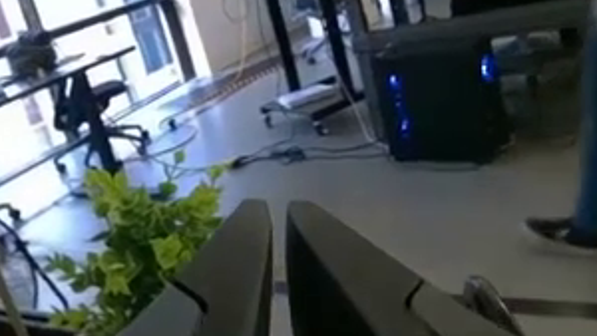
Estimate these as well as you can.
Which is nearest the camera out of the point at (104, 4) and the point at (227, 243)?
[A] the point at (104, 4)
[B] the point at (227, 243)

[B] the point at (227, 243)

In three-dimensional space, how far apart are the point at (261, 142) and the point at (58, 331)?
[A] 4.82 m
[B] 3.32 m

[B] 3.32 m

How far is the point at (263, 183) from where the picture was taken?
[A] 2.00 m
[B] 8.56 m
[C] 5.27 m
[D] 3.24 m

[D] 3.24 m

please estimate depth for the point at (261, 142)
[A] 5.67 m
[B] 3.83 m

[B] 3.83 m

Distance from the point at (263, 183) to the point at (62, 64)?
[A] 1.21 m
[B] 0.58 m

[A] 1.21 m

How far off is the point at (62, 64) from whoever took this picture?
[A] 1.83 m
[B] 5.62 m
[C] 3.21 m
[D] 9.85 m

[C] 3.21 m

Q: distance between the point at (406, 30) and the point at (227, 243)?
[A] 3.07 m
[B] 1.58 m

[A] 3.07 m

